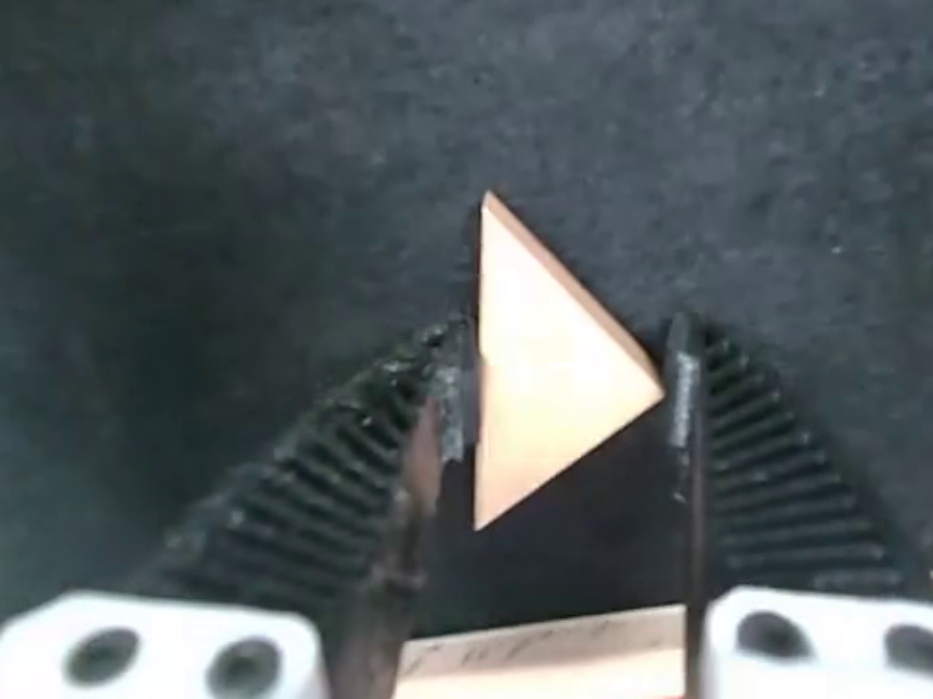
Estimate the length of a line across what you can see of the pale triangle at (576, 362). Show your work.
Real span ≈ 2.6 cm
Edge pixels: (480, 360), (653, 364)
Span in pixels = √((653 - 480)² + (364 - 360)²) = 173 px
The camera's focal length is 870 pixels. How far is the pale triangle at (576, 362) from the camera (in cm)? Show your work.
Depth = focal length × real span / span in pixels = 870 × 2.6 / 173 = 13.1 cm
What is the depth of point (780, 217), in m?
0.125
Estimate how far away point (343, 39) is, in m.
0.116
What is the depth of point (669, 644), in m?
0.145
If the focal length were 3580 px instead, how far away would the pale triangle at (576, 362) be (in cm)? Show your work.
Depth = focal length × real span / span in pixels = 3580 × 2.6 / 173 = 53.8 cm
